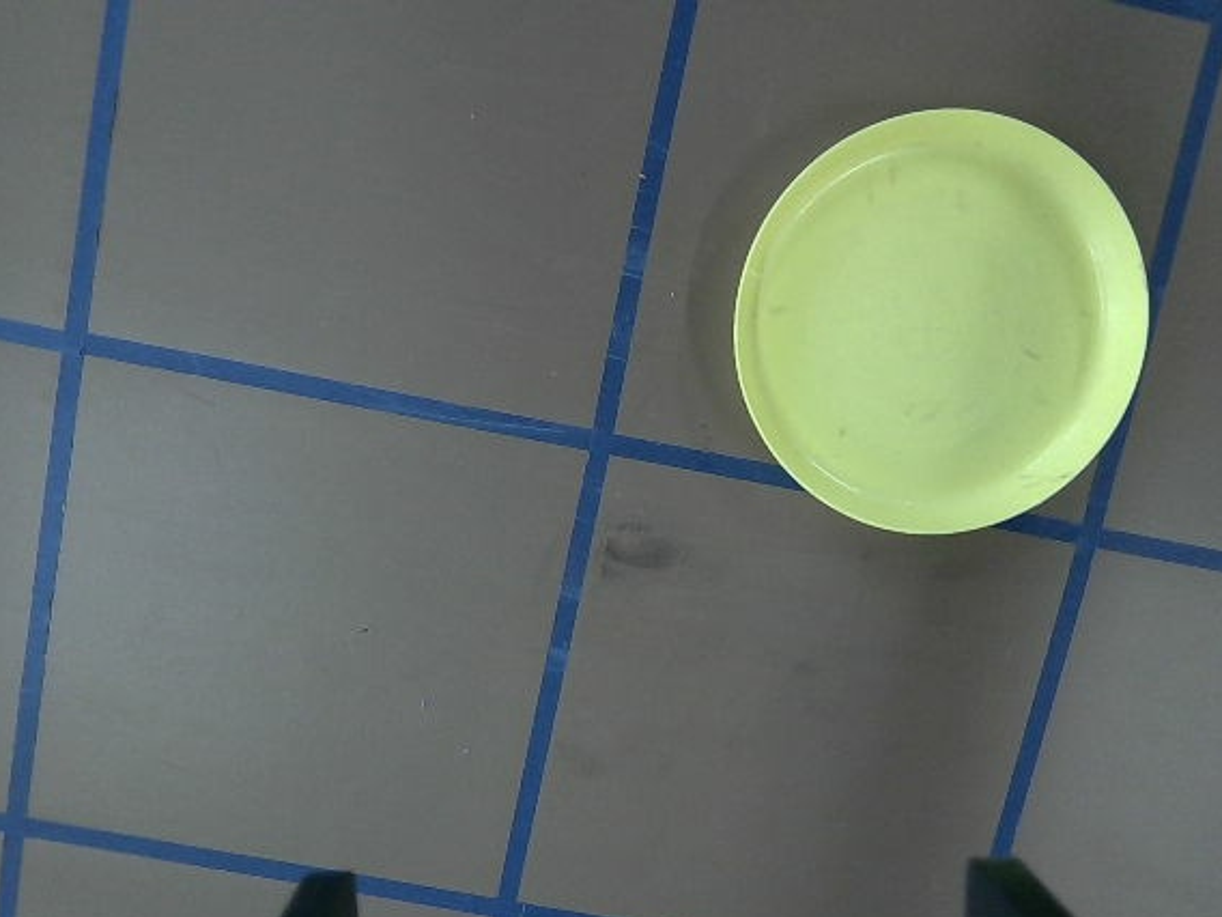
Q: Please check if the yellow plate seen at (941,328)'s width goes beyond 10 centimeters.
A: yes
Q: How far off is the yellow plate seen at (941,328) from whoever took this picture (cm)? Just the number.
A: 45.4
